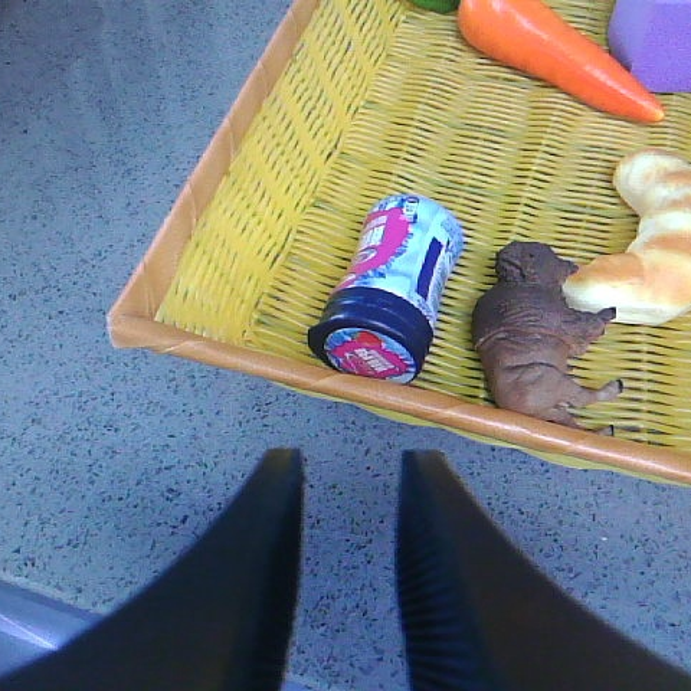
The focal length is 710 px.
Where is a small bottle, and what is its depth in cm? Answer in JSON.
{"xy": [373, 331], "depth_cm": 27.9}
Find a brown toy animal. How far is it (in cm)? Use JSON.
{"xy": [526, 330], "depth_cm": 30.5}
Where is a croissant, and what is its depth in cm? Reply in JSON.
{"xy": [687, 252], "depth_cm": 31.9}
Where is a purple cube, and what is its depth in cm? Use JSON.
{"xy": [677, 43], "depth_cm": 40.7}
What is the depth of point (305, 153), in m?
0.370
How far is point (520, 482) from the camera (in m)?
0.304
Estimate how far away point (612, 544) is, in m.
0.291
